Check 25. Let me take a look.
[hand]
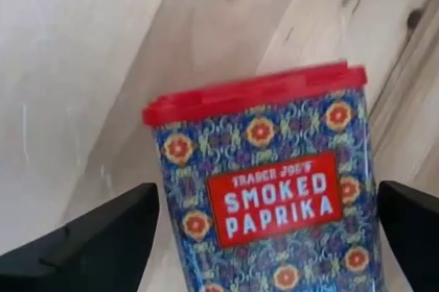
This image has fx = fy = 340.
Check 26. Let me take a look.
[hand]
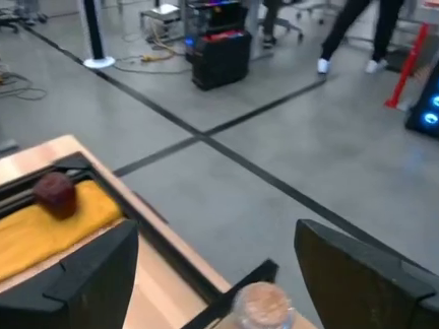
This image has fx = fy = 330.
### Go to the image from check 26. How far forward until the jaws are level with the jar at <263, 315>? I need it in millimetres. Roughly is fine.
Close to 72 mm.

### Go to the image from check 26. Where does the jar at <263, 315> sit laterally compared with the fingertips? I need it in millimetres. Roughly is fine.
Something like 38 mm right.

